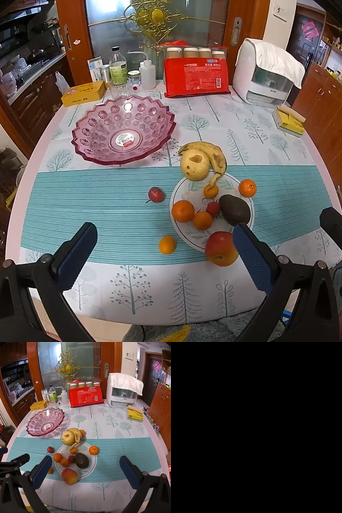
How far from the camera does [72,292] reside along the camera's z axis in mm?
216

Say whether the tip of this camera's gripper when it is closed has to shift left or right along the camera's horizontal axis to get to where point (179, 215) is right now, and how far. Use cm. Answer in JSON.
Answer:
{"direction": "right", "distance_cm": 2.3}

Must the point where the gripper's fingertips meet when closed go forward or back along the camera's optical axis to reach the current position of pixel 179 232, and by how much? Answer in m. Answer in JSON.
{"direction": "forward", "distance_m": 0.187}

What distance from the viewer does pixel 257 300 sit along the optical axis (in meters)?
0.227

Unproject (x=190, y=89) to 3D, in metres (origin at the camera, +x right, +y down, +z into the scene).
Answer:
(0.074, -0.309, 0.560)

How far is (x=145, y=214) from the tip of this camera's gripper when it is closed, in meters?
0.217

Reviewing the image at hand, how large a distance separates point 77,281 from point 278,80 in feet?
3.076

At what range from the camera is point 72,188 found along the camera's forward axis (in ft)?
1.156

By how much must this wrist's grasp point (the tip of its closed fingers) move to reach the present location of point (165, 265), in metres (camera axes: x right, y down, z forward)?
(-0.002, 0.142, 0.147)

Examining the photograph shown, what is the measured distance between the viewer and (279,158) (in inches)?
17.76

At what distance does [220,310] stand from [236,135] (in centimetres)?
48.9

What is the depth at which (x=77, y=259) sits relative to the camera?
0.073m

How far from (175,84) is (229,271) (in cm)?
59.4

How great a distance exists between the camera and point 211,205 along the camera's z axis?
323mm

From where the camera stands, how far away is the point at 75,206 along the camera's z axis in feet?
1.077

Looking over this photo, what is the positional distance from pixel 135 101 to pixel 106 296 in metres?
0.521

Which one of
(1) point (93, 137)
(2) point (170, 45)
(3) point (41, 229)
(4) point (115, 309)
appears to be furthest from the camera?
(2) point (170, 45)

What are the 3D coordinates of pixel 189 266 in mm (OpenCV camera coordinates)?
(38, 186, 277)

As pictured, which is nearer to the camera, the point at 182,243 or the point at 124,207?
the point at 182,243

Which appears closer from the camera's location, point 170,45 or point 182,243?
point 182,243

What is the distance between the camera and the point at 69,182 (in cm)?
36.1

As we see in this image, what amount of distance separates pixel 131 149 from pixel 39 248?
0.358m

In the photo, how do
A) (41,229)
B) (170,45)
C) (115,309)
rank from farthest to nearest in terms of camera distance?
1. (170,45)
2. (41,229)
3. (115,309)

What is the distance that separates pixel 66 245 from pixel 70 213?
1.007ft

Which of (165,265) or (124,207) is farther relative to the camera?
(124,207)

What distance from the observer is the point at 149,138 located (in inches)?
17.20

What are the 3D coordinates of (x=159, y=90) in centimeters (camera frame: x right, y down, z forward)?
(-4.3, -33.4, 61.8)
